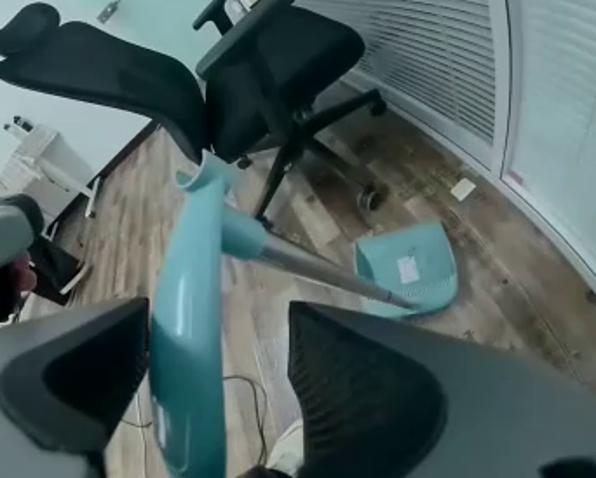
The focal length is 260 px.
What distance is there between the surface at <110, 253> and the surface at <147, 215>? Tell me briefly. Around 38 cm.
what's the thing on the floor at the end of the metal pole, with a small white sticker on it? a teal dustpan
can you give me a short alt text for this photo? a gripper holds a long-handled teal dustpan over a wood-look floor near a black office chair.
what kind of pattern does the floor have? wood-grain planks
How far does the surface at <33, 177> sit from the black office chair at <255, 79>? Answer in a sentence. They're about 205 cm apart.
